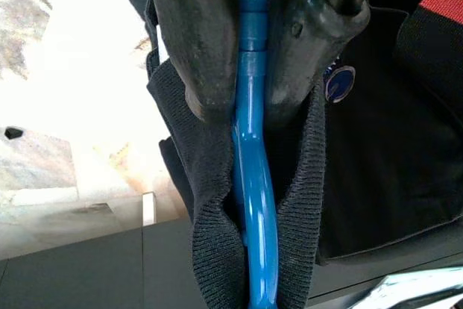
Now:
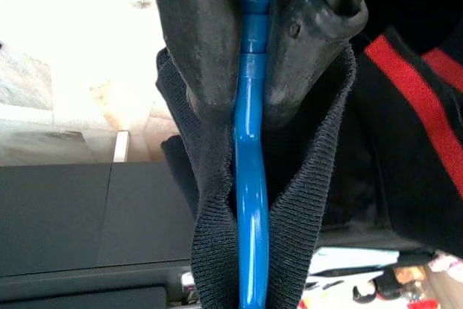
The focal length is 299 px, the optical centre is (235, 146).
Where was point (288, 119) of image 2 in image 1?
on the gripper
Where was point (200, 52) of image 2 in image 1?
on the gripper
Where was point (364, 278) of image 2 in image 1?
[445, 305]
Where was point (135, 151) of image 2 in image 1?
[163, 211]
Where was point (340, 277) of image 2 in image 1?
[417, 308]
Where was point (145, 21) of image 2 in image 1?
hidden
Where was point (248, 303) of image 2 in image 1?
moved
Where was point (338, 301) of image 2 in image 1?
out of view
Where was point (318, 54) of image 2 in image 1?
on the gripper
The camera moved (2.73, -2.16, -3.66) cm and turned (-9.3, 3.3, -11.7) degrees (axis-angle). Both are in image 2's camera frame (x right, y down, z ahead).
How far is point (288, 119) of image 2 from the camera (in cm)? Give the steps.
Match in image 1: it moves with the camera, so can't triangulate
Depth ≈ 8.3 cm
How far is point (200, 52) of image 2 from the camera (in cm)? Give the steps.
Match in image 1: it moves with the camera, so can't triangulate
Depth ≈ 6.0 cm
